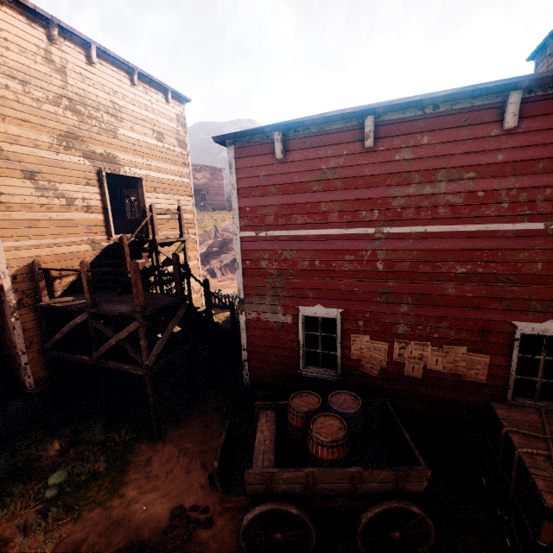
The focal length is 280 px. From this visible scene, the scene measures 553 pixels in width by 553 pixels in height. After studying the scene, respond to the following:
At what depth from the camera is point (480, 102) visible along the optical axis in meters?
4.48

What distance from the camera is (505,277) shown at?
485cm

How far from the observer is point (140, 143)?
425 inches

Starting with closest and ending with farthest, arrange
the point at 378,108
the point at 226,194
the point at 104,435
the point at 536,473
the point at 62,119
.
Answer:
1. the point at 536,473
2. the point at 378,108
3. the point at 104,435
4. the point at 62,119
5. the point at 226,194

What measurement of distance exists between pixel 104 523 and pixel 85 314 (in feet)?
14.3

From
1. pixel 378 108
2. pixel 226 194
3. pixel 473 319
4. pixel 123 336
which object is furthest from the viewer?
pixel 226 194

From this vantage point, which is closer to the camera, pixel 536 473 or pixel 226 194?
pixel 536 473

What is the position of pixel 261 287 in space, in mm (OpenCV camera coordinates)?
(-362, 259, 6625)

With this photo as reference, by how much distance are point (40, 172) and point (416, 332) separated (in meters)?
10.4

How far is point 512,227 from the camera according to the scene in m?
4.66

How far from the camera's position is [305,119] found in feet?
17.6

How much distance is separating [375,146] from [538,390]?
211 inches

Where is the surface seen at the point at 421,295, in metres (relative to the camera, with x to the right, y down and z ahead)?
(2.82, 0.38, 5.39)

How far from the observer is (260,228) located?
20.8ft

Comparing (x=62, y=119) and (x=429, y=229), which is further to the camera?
(x=62, y=119)

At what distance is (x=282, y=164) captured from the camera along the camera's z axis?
19.3ft

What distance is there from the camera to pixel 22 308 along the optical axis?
293 inches

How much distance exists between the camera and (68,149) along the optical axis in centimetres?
838

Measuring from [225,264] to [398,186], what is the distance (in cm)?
2489

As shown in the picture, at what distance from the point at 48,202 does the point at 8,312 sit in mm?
3168

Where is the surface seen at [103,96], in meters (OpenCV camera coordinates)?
(-5.84, -6.08, 9.33)

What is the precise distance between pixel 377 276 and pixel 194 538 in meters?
5.74

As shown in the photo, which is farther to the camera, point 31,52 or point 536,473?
point 31,52
